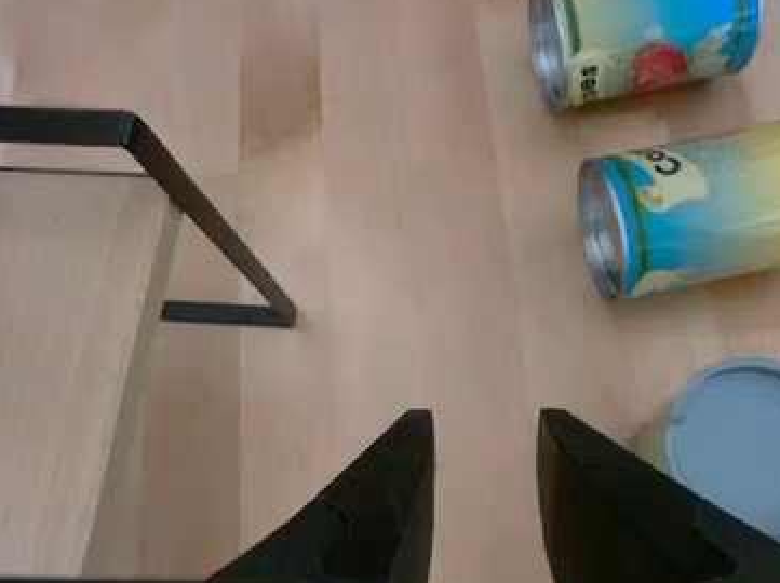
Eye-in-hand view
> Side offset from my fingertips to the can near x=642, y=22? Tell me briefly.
From here, 9.7 centimeters to the right.
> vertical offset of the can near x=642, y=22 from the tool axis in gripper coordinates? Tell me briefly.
It's 7.3 centimeters up.
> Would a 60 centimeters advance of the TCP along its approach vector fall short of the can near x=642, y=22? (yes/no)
No.
